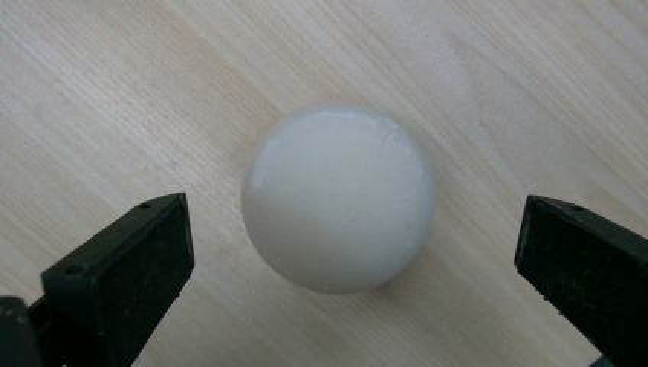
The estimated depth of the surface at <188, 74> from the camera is 0.14m.
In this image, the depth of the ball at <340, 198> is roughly 0.11m.
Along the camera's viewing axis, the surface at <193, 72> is 0.14m out.
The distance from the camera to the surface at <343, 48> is 0.14m.
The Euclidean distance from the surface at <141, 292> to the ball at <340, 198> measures 0.06m.
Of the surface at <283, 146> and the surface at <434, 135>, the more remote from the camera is the surface at <434, 135>.
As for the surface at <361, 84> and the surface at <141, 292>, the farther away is the surface at <361, 84>.
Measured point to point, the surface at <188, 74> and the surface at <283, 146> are 0.06m apart.
